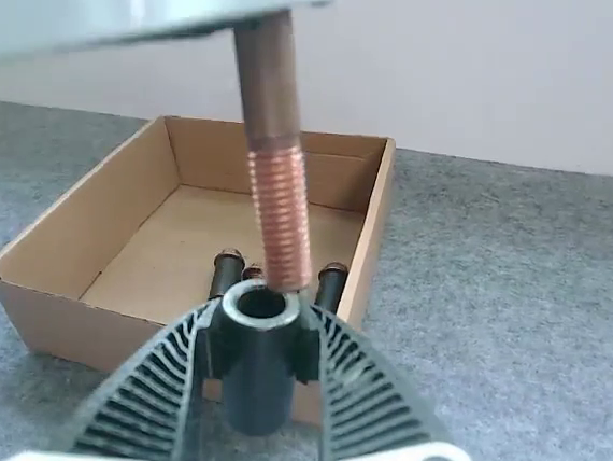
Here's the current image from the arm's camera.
Prompt: Give the 3D distance separating the spot at pixel (466, 442) and the cardboard box @ (96, 236). No need to be exact. Use a full sentence.
Response: The Euclidean distance from the spot at pixel (466, 442) to the cardboard box @ (96, 236) measures 259 mm.

Prompt: Depth estimate for the black sleeve @ (258, 354), please. No need to be exact. Use a full sentence.
Response: Looking through the camera, the black sleeve @ (258, 354) is about 109 mm away.

Prompt: Where along the depth axis is the spot at pixel (385, 318), counting from the camera? No need to be exact. Use a full sentence.
Response: Relative to the camera, the spot at pixel (385, 318) sits at a depth of 299 mm.

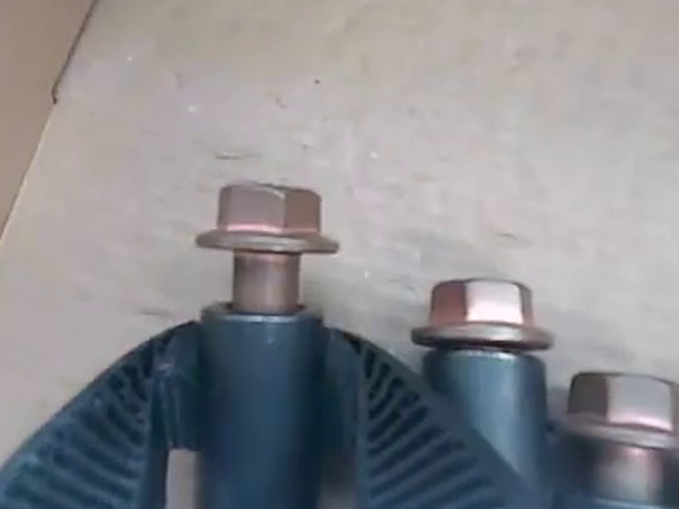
Prompt: Give the 3D distance separating the dark sleeve @ (259, 436) and the copper bolt @ (270, 218). No need to be exact. Use a full sentence.
Response: The Euclidean distance from the dark sleeve @ (259, 436) to the copper bolt @ (270, 218) measures 31 mm.

Prompt: Depth estimate for the copper bolt @ (270, 218), please. No need to be exact. Use a full sentence.
Response: Looking through the camera, the copper bolt @ (270, 218) is about 113 mm away.

Prompt: Where along the depth axis is the dark sleeve @ (259, 436), counting from the camera? No need to be exact. Use a full sentence.
Response: Relative to the camera, the dark sleeve @ (259, 436) sits at a depth of 114 mm.

